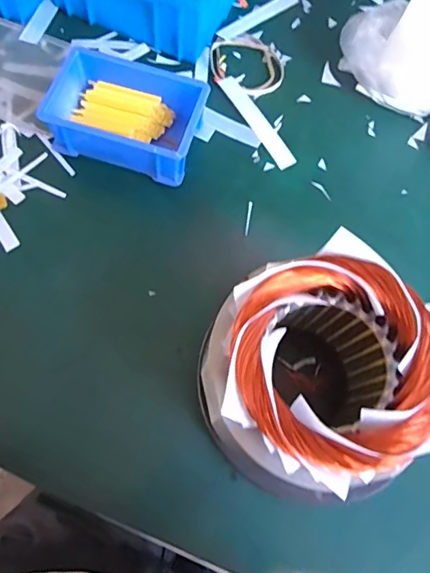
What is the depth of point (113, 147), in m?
0.449
